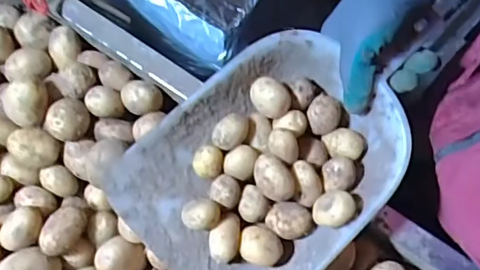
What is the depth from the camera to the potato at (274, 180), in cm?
44.3
